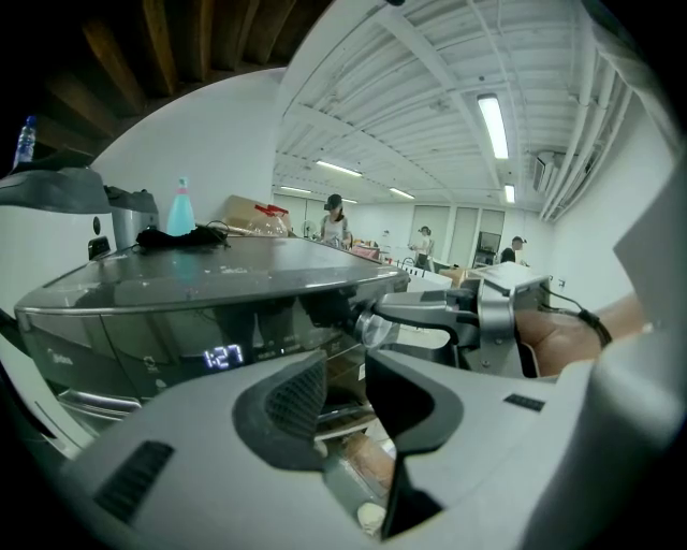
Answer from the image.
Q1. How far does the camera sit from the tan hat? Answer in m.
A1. I can't spot any tan hat.

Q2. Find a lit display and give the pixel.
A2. [224, 357]

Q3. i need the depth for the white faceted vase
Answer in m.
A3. I can't find the white faceted vase in this picture.

